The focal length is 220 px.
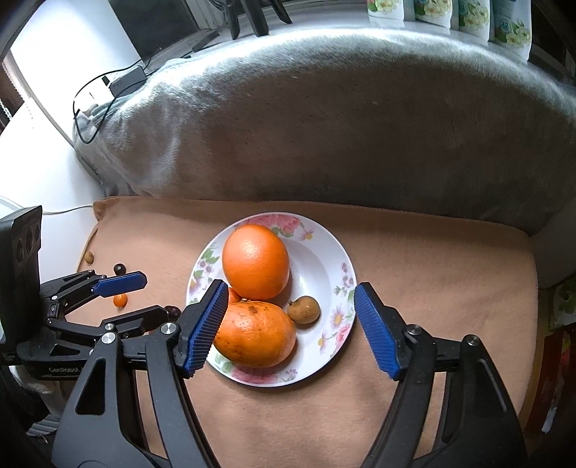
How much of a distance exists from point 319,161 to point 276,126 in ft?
0.169

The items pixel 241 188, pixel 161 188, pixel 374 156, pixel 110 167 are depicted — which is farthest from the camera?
pixel 110 167

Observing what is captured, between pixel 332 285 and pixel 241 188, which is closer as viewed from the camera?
pixel 332 285

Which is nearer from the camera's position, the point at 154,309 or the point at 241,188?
the point at 154,309

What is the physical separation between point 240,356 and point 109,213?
49.1cm

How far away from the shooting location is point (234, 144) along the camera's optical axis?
0.616ft

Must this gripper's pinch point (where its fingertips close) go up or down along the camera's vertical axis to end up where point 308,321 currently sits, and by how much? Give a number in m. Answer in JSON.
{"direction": "down", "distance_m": 0.048}

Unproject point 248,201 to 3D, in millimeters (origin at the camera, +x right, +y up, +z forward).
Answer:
(-51, 33, 272)

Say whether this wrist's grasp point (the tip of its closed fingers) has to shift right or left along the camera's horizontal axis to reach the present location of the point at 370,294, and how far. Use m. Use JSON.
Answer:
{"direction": "right", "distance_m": 0.038}

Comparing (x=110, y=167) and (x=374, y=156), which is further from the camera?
(x=110, y=167)

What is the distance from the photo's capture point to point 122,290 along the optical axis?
0.165 m

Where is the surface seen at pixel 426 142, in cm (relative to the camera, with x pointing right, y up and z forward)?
(10.4, 6.5, 13.7)

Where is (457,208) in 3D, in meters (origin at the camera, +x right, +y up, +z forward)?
(0.178, 0.020, 0.187)

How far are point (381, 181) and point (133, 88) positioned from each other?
324 mm

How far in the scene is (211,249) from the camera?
0.245 m

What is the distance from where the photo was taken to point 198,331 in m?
0.074

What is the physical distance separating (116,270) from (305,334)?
33.7 cm

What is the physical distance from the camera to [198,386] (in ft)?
0.630

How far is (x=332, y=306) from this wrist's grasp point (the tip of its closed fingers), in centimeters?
8.0

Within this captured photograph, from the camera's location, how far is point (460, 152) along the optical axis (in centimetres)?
13.0

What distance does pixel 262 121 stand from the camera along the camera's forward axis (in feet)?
0.533

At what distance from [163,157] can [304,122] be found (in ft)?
0.589

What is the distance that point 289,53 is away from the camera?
4.47 inches

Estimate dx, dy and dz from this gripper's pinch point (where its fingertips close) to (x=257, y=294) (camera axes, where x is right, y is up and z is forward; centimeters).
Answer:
(-2.9, -2.2, 5.8)

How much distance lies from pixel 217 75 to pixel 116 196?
1.372 feet

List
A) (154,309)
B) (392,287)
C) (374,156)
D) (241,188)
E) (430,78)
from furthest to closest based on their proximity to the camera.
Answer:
(241,188) > (392,287) > (374,156) > (154,309) > (430,78)

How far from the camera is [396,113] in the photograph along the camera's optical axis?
0.127 meters
